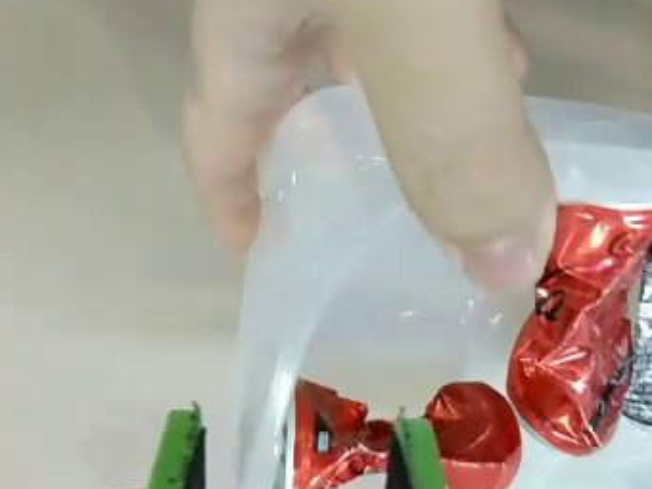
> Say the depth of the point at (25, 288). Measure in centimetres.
32 centimeters
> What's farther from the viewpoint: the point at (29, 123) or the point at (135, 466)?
the point at (135, 466)
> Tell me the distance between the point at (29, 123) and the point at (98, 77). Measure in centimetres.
4 centimeters
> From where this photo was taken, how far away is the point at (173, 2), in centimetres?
29 centimeters
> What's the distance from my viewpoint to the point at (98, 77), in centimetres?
29 centimeters
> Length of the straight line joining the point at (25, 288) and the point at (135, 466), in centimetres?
15 centimeters
